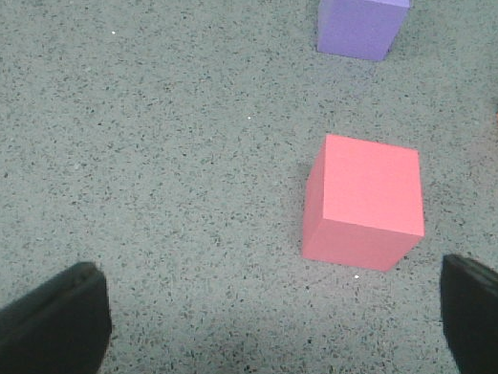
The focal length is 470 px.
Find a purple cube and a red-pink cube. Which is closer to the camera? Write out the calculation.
Purple cube: at (362, 8), depth ≈ 36.9 cm
Red-pink cube: at (362, 223), depth ≈ 26.1 cm
Compare the depths: 26.1 < 36.9
Closer to the camera: red-pink cube
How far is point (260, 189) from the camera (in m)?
0.33
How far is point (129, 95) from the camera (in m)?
0.35
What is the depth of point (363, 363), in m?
0.28
